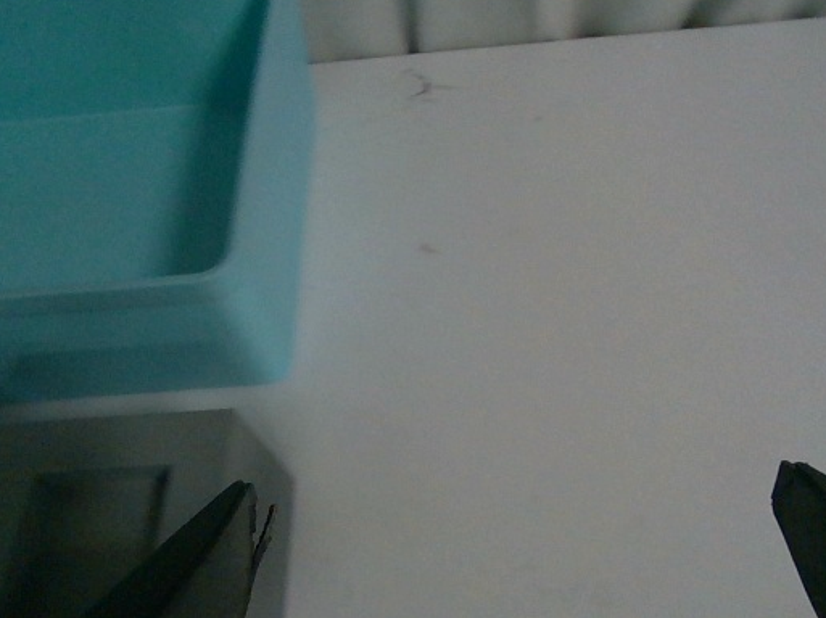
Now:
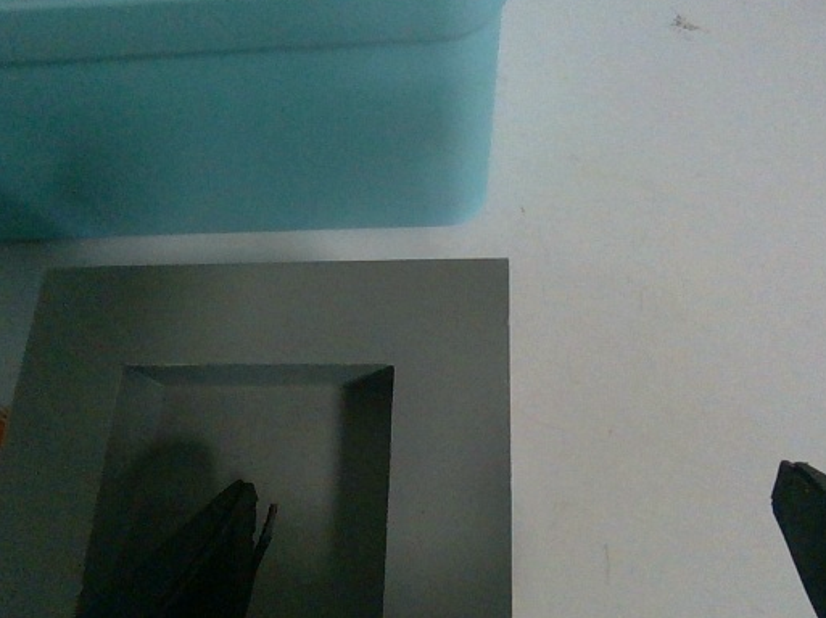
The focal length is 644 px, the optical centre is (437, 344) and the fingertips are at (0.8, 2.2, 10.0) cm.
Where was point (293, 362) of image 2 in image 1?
[124, 467]
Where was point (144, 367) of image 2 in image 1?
[45, 475]
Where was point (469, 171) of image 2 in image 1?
[263, 354]
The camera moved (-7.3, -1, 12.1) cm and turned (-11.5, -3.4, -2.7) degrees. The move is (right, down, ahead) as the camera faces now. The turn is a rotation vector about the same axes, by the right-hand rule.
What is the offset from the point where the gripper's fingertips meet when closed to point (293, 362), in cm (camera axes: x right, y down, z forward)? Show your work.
Match in image 1: (124, 467)
Lens distortion: small
Without the rotation = (124, 467) rotated by (11.5, 3.4, 2.7) degrees = (172, 321)
Shift in x = 172 - 293 = -121 px
Pixels from centre = 172 - 437 = -265 px
Depth = (focal length * move right - pixels from centre * move ahead) / shift = (644 * (-7.3) - (-265) * 12.1) / (-121) = (-4701.2 - (-3206.5)) / (-121) = -1494.7 / (-121) = 12.4 cm
Right of the camera = (x - centre x) * depth / focal length = (293 - 437) * 12.4 / 644 = -2.8 cm
Down from the camera = (y - centre y) * depth / focal length = (362 - 344) * 12.4 / 644 = 0.3 cm
Offset = (right, down, depth) - fingertips = (-2.8, 0.3, 12.4) - (0.8, 2.2, 10.0) = (-3.6, -1.9, 2.4) cm
Is that point where the fingertips would close? no
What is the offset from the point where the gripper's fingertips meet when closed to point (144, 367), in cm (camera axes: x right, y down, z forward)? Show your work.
Match in image 1: (45, 475)
Lens distortion: too large to triangulate
Depth: about 12.3 cm
Right of the camera = (x - centre x) * depth / focal length = (144 - 437) * 12.3 / 644 = -5.6 cm
Down from the camera = (y - centre y) * depth / focal length = (367 - 344) * 12.3 / 644 = 0.4 cm
Offset = (right, down, depth) - fingertips = (-5.6, 0.4, 12.3) - (0.8, 2.2, 10.0) = (-6.4, -1.8, 2.3) cm
Is that point where the fingertips would close? no
